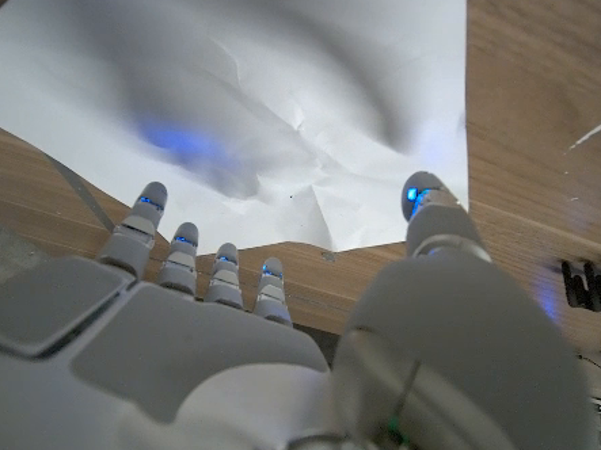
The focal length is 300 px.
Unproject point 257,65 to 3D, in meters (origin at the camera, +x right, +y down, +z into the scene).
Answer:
(-0.021, -0.068, 0.140)

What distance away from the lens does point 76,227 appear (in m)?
0.410

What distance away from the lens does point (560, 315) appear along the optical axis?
0.347 m

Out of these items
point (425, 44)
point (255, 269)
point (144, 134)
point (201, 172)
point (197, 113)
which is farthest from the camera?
point (255, 269)

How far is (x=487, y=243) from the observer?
243 millimetres

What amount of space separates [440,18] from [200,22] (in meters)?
0.095

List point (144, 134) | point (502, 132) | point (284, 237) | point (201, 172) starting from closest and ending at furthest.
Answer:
point (502, 132) → point (144, 134) → point (201, 172) → point (284, 237)

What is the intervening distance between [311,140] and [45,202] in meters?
0.362

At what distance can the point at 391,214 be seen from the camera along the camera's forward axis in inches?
8.46

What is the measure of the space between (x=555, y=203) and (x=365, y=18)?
160 mm

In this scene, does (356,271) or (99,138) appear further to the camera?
(356,271)

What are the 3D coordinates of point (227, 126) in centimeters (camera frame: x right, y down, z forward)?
(-4.4, -5.4, 17.8)

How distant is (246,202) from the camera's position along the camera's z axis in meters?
0.245

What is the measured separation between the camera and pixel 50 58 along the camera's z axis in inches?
6.12

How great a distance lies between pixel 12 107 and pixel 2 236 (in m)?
0.456

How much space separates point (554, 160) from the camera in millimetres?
162

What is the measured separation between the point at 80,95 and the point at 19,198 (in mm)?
282

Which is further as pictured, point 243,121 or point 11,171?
point 11,171

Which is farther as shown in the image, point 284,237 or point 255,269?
point 255,269

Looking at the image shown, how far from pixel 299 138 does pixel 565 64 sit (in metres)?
0.114

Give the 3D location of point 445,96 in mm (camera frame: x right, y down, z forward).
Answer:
(64, -52, 138)

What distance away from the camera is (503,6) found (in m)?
0.107

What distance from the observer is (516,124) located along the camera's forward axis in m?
0.146
